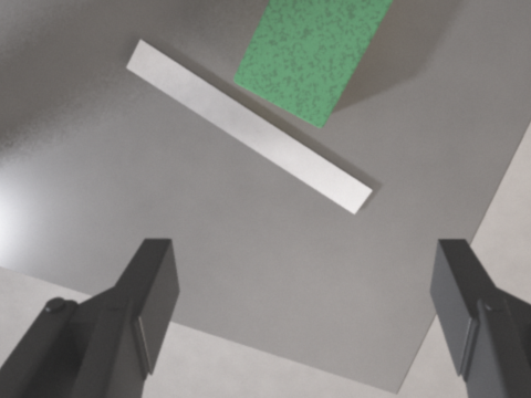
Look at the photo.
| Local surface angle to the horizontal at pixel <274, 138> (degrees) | 0 degrees |
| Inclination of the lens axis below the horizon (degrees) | 68 degrees |
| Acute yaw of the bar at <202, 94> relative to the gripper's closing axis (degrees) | 33 degrees |
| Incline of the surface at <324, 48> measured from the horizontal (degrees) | 0 degrees |
